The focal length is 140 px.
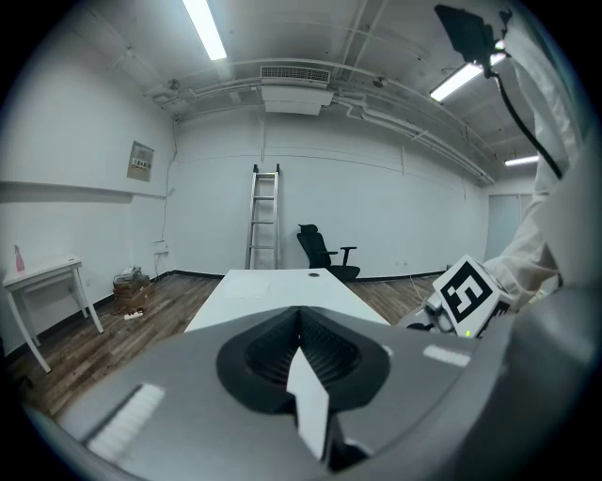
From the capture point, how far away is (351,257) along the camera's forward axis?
2220 millimetres

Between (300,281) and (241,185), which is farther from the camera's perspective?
(241,185)

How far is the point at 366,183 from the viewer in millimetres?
2062

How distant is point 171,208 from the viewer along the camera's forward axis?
189.5cm

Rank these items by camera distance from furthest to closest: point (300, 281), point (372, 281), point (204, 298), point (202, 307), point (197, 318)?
1. point (372, 281)
2. point (204, 298)
3. point (300, 281)
4. point (202, 307)
5. point (197, 318)

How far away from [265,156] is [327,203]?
1.183 metres

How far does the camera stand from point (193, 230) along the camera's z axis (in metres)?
1.986

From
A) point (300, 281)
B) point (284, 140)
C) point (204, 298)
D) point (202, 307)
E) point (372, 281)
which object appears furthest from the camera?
point (372, 281)

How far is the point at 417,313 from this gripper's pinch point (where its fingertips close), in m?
0.194

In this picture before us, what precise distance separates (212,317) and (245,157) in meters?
2.216

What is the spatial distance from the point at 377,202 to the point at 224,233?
250.0 centimetres

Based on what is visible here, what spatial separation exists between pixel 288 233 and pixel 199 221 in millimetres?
1429

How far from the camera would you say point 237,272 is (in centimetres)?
72.6

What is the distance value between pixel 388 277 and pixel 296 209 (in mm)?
2047

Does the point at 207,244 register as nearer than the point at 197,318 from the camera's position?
No

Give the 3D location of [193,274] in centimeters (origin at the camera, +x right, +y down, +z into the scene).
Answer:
(-181.4, 59.8, 209.8)

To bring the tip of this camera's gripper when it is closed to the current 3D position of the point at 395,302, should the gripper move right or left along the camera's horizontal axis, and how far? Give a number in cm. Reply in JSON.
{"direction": "right", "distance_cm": 131.5}

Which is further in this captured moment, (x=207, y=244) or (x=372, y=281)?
(x=372, y=281)

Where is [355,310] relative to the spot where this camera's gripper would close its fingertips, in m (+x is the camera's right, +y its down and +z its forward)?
(0.186, 0.186, 0.323)

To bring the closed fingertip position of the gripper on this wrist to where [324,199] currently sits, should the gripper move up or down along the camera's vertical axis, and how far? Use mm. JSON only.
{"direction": "up", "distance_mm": 671}

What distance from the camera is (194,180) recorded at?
188.0 cm

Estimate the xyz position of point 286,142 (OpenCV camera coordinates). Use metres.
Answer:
(-0.175, -1.508, 1.908)

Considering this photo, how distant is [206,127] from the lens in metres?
1.750

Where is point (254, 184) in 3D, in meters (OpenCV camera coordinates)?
(-0.594, -0.768, 1.818)

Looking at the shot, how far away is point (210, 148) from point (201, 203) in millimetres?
905

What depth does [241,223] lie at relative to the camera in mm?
2027

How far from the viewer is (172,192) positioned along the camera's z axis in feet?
6.110
